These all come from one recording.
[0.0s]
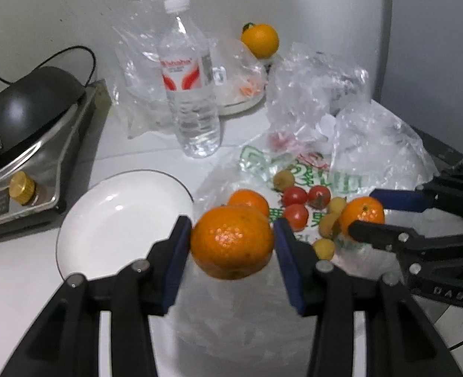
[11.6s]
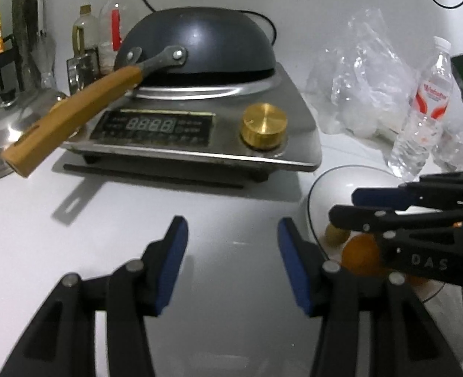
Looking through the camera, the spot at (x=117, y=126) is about 8.2 in away.
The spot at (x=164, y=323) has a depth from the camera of 5.5 in.
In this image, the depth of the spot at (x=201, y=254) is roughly 7.5 in.
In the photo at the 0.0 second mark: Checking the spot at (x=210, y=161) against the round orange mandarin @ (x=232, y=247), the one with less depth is the round orange mandarin @ (x=232, y=247).
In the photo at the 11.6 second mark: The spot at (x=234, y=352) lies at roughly 5.1 in from the camera.
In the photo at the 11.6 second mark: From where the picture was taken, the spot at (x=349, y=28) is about 11.6 in away.
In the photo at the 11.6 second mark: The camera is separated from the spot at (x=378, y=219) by 4.6 in.
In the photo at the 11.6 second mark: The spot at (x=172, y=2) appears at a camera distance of 17.0 in.
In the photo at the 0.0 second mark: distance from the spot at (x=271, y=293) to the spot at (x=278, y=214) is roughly 3.7 in
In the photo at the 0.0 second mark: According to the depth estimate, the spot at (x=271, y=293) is 7.7 in from the camera.
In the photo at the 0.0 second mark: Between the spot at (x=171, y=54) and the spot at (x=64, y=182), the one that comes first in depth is the spot at (x=171, y=54).
